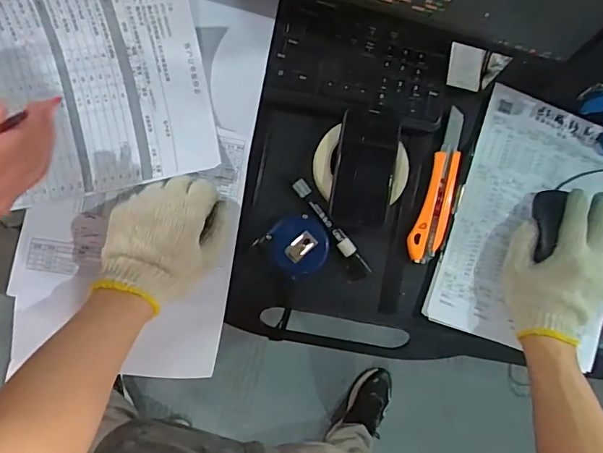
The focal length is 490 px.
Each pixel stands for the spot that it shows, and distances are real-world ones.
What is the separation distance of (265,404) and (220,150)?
105.0 centimetres

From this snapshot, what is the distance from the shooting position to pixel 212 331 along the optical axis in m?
0.532

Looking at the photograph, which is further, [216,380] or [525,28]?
[216,380]

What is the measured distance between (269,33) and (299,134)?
114mm

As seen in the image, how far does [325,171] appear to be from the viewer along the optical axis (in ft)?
1.792

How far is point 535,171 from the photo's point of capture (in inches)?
23.43

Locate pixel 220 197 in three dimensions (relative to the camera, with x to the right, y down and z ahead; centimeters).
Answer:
(-8.9, -3.2, 53.6)

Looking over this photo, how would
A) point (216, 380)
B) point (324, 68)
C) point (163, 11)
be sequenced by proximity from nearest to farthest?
point (163, 11) → point (324, 68) → point (216, 380)

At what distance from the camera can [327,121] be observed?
54.9 cm

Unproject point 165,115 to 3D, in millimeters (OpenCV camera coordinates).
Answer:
(-146, -119, 524)

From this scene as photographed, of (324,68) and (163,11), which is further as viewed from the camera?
(324,68)

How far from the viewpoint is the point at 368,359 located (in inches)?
57.70

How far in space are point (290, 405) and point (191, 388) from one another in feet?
0.933

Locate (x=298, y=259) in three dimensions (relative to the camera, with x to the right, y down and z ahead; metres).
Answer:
(-0.003, 0.035, 0.521)

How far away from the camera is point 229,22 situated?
0.532 meters

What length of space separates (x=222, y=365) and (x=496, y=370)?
0.736m

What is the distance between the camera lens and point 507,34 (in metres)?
0.506

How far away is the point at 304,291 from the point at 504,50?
0.341 m

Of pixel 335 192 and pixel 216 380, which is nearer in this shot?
pixel 335 192

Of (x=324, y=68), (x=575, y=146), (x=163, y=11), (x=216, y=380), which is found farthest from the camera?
(x=216, y=380)

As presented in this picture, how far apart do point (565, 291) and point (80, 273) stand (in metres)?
0.510

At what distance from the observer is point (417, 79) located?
1.837ft

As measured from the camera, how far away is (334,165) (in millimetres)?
543
